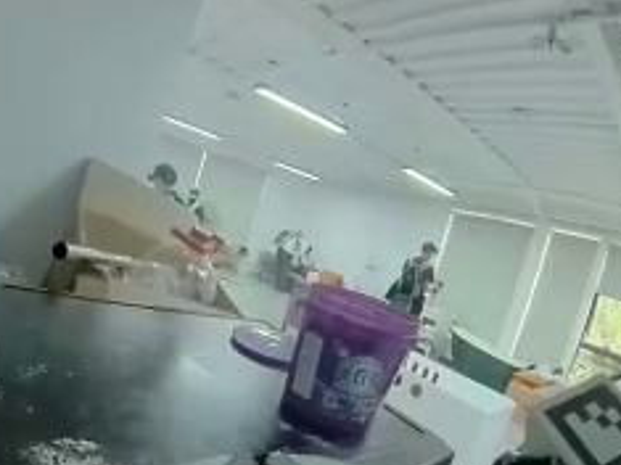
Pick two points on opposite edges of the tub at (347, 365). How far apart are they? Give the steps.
Physical size: about 13.0 cm
Edges: (294, 346), (390, 384)
Apparent size = sqrt((390 - 294)^2 + (384 - 346)^2) = 103 px
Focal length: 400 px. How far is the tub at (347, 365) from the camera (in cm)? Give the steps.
Distance from the camera = focal length * physical size / apparent size = 400 * 13.0 / 103 = 50.5 cm
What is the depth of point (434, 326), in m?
5.378
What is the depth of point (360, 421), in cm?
48.5
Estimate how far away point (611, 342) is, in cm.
423.5
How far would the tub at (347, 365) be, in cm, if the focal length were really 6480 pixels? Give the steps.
Distance from the camera = focal length * physical size / apparent size = 6480 * 13.0 / 103 = 817.9 cm
